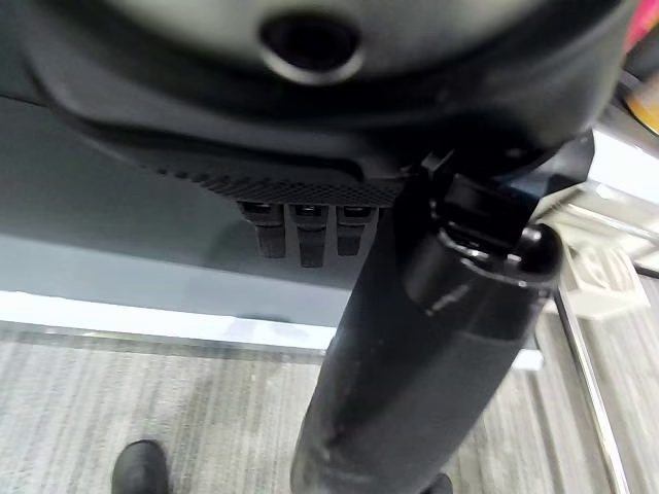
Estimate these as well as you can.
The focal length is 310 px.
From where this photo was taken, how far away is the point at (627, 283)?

~83.0 cm.

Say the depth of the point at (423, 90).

~4.8 cm.

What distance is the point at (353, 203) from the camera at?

~7.9 cm.

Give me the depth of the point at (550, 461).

~70.6 cm.

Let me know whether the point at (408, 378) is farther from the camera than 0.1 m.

No.

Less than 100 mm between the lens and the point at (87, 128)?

Yes.

